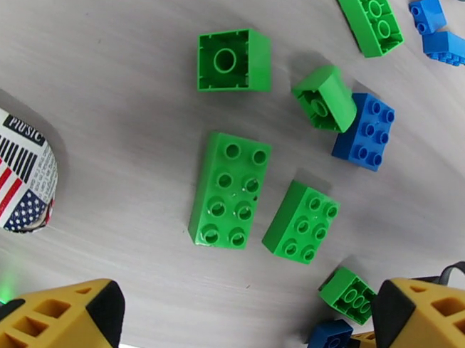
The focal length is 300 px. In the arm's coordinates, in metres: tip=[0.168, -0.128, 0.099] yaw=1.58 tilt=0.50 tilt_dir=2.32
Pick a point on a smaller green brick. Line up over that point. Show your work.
Smaller green brick: pixel (298, 230)
Where the gripper would land: (188, 226)
Error right in the image: about 0.065 m
Error up in the image: about -0.008 m
Image right, in the arm's axes = (cos(yaw), sin(yaw)) = (cos(1.58), sin(1.58)) = (-0.009, 1.000)
Image up, in the arm's axes = (-sin(yaw), cos(yaw)) = (-1.000, -0.009)
Move = error right * image right + error up * image up = 0.065 * (-0.009, 1.000) + (-0.008) * (-1.000, -0.009) = (0.007, 0.065) m
New position = tip + move = (0.168, -0.128) + (0.007, 0.065) = (0.175, -0.063) m
Distance to move = sqrt(0.007^2 + 0.065^2) = 0.065 m
Lined up already (within 0.02 m)? 0.065 >= 0.02, so no
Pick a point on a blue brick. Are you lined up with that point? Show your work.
Blue brick: pixel (360, 145)
Where the gripper would land: (188, 226)
Error right in the image: about 0.114 m
Error up in the image: about 0.044 m
Image right, in the arm's axes = (cos(yaw), sin(yaw)) = (cos(1.58), sin(1.58)) = (-0.009, 1.000)
Image up, in the arm's axes = (-sin(yaw), cos(yaw)) = (-1.000, -0.009)
Move = error right * image right + error up * image up = 0.114 * (-0.009, 1.000) + 0.044 * (-1.000, -0.009) = (-0.045, 0.114) m
New position = tip + move = (0.168, -0.128) + (-0.045, 0.114) = (0.123, -0.014) m
Distance to move = sqrt((-0.045)^2 + 0.114^2) = 0.123 m
Lined up (within 0.02 m)? 0.123 >= 0.02, so no
